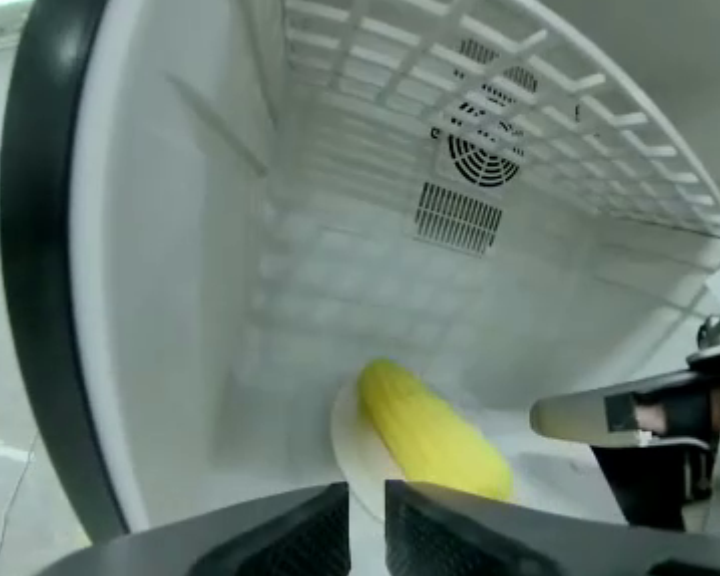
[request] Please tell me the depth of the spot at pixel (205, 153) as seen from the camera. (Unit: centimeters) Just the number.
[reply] 9.8
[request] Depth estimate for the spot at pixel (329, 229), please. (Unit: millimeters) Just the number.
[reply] 253
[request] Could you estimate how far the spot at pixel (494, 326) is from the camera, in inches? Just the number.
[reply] 12.2
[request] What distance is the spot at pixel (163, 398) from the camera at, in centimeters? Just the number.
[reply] 8.7
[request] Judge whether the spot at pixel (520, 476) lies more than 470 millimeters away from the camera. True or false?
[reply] false
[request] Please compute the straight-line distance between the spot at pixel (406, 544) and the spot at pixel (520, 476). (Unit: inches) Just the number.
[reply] 7.6
